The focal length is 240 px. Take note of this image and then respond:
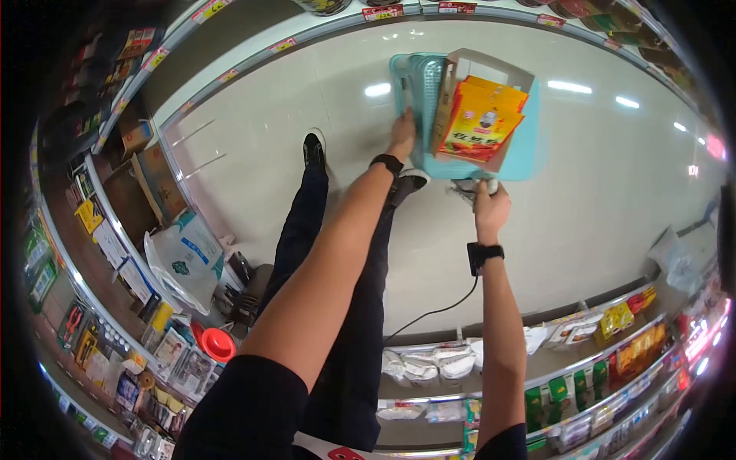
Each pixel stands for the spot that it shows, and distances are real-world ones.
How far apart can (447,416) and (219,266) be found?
165.4cm

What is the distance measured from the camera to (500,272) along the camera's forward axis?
35.2cm

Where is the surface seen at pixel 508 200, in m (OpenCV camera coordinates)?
(0.255, -0.077, 0.405)

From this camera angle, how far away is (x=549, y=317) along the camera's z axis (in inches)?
54.70

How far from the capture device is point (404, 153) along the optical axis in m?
0.406

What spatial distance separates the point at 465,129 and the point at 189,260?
1060mm

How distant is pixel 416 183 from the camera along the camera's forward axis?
0.915 metres

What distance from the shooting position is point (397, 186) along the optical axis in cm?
40.1

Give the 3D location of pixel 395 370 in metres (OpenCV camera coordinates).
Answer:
(0.134, 0.956, 1.539)

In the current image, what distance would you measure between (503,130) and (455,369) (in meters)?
1.621

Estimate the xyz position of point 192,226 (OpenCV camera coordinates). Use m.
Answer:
(-0.856, -0.061, 0.840)

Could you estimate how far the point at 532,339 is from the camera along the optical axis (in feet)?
4.434

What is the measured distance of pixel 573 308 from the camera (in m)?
1.401

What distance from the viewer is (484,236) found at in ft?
1.262

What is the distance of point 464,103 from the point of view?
311 millimetres
